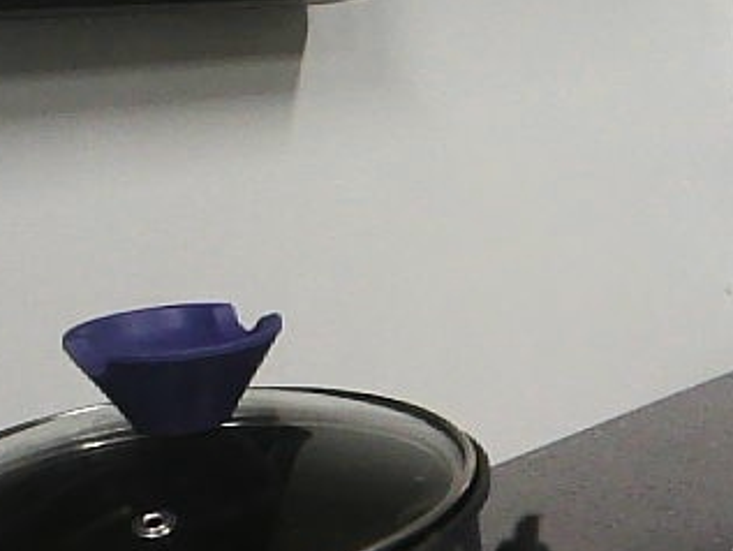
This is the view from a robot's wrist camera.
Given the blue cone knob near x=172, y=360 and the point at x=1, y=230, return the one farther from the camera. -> Probably the point at x=1, y=230.
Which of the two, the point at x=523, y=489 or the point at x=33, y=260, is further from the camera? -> The point at x=523, y=489 is further.
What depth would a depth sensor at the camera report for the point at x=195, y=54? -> 59.4 centimeters, roughly.
